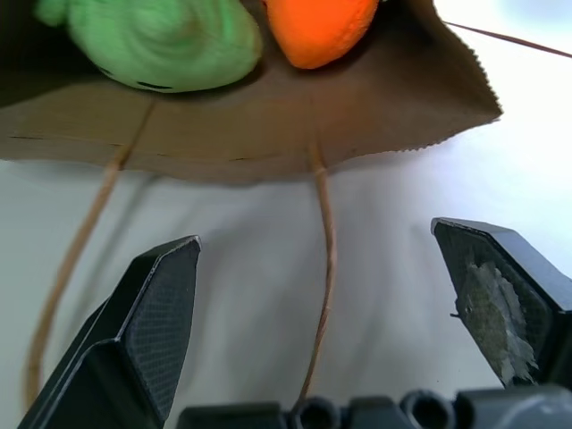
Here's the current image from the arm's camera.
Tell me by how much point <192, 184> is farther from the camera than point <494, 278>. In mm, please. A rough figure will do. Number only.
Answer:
59
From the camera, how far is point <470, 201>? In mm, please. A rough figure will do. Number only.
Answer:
129
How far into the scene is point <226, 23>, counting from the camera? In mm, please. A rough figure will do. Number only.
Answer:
136
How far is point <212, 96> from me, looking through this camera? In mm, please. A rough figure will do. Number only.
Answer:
152
